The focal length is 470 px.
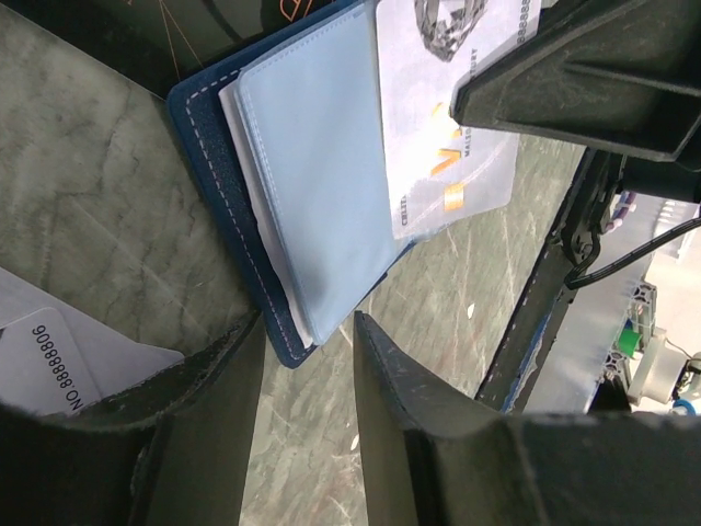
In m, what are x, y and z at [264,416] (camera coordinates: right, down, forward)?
(-0.031, 0.056, 0.169)

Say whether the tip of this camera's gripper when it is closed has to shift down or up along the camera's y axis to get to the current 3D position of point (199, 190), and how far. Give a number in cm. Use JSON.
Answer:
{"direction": "up", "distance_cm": 3.7}

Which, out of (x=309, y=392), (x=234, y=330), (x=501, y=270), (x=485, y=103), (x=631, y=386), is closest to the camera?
(x=234, y=330)

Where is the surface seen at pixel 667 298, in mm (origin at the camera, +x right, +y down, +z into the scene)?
(1433, 161, 2199)

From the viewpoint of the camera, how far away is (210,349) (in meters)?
0.106

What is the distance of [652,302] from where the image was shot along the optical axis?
79.8 cm

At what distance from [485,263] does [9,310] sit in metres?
0.239

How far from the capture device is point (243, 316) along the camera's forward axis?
0.147 metres

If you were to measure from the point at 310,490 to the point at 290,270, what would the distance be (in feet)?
0.392

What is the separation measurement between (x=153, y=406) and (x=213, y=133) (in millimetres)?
66

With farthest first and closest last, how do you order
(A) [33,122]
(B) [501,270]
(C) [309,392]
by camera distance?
(B) [501,270]
(C) [309,392]
(A) [33,122]

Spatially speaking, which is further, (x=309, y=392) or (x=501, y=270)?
(x=501, y=270)

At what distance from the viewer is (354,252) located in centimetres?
16.5

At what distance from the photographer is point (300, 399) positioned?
0.598ft

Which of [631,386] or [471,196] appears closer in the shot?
[471,196]

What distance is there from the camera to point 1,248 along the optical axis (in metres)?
0.091

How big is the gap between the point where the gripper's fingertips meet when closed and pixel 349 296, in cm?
2.7

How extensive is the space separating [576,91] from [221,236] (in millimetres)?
128

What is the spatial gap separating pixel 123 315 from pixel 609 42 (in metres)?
0.168

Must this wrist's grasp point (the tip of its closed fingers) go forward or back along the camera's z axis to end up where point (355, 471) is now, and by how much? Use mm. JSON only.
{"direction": "forward", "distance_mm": 86}

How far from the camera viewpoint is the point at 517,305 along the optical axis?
0.354m

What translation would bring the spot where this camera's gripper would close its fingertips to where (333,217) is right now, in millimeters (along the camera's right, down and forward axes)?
(8, -33, 1)

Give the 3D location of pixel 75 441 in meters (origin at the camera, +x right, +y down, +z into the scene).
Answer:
(-0.025, 0.016, 0.042)

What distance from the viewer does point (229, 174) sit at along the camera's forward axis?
0.390 ft

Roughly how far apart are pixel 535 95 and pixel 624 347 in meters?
0.808

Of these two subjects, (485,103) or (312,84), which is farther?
(485,103)

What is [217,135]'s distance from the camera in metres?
0.113
